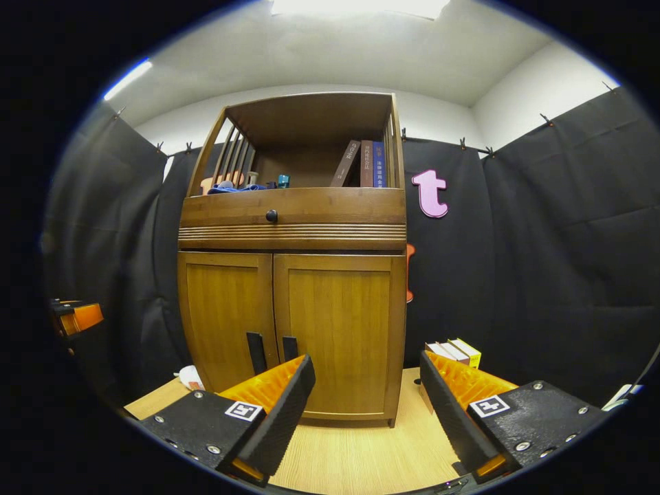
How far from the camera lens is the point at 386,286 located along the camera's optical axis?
1.510 feet

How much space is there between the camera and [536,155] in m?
0.67

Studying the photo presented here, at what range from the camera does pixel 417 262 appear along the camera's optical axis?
1.02 m

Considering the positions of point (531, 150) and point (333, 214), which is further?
point (531, 150)

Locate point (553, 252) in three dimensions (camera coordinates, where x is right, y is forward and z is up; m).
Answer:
(0.990, 0.604, -0.018)

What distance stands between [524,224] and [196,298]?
4.623 feet

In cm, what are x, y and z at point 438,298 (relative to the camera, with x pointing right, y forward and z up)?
(54.0, 98.6, -29.6)

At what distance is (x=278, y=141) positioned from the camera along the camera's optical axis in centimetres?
88.9

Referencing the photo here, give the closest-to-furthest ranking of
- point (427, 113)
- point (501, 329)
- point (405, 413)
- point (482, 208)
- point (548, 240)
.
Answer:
1. point (405, 413)
2. point (548, 240)
3. point (501, 329)
4. point (482, 208)
5. point (427, 113)

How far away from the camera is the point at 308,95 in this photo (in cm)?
59.6

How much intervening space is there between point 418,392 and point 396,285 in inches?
26.44

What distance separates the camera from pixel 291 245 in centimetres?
47.9

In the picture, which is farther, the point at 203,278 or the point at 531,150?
the point at 531,150

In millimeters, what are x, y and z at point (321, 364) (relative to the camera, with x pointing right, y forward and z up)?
(-31, 463, -316)

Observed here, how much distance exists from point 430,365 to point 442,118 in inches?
96.74

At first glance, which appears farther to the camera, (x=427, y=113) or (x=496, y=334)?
(x=427, y=113)

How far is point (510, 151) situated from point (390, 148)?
3.120ft

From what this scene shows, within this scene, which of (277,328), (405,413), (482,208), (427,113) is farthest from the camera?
(427,113)

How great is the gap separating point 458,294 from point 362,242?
836 millimetres

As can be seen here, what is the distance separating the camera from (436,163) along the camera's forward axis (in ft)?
3.60

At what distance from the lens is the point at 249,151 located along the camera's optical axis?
3.119 feet

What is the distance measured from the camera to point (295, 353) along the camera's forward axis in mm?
457

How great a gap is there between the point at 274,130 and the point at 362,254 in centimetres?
74.5
